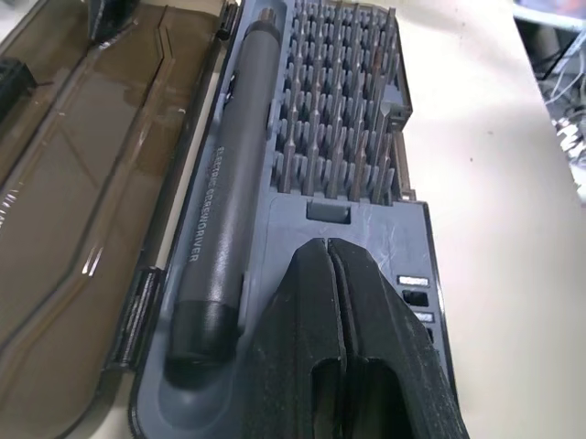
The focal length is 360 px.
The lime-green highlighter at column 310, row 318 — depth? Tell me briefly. I can't tell, because I don't see any lime-green highlighter.
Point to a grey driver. column 229, row 201
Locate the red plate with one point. There isn't a red plate in this view.
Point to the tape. I can't tell, because I don't see any tape.
